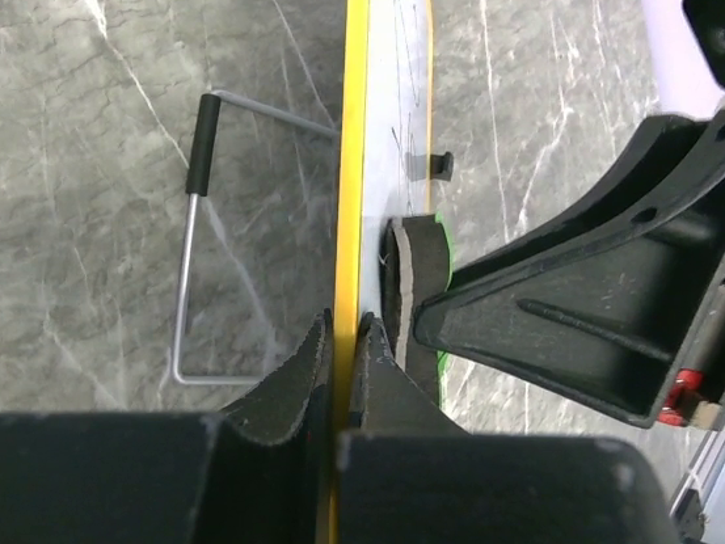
Given 9 centimeters, is the spot at column 258, row 459 nearer the camera than that?
yes
Given 70 centimeters, is the spot at column 273, row 93 nearer the camera than that?
yes
Given 10 centimeters, is the spot at column 54, row 194 nearer the camera than that?
no
Given 20 centimeters, is the spot at column 526, row 49 nearer the camera than that?
no
Given 18 centimeters, is the spot at column 279, row 389 nearer the camera than that?
yes
Given 9 centimeters, is the spot at column 382, row 29 nearer the camera than that?
no
Can you tell if the spot at column 51, row 207 is more than 30 centimeters away from the camera?
no
I'm wondering how far the spot at column 279, row 389 is from the spot at column 258, row 459. Use a full sentence.
The 3D distance between the spot at column 258, row 459 and the spot at column 279, row 389 comes to 4.8 centimeters.
